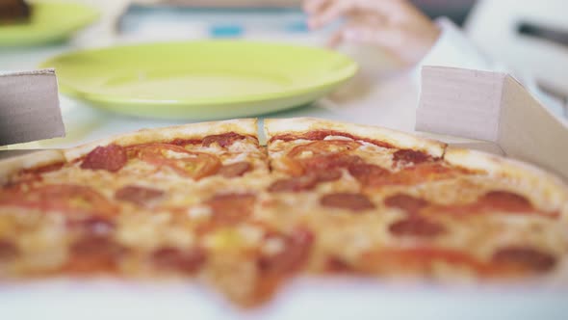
Relative to the camera, the plate rim at (206, 100) sits at a depth of 669 millimeters.
In real life, the plate rim at (206, 100) is about 240 millimeters long.
